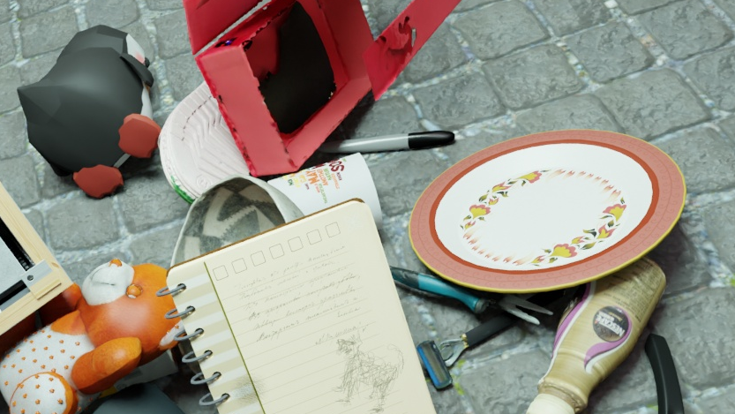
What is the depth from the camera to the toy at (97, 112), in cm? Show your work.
Opposite edges: (38, 152), (144, 52)
True size parallel to the image plane ≈ 15.7 cm
Size in the image = √((144 − 38)² + (152 − 52)²) = 146 px
Focal length ≈ 810 px
Distance from the camera = focal length × true size / size in the image = 810 × 15.7 / 146 = 87.1 cm
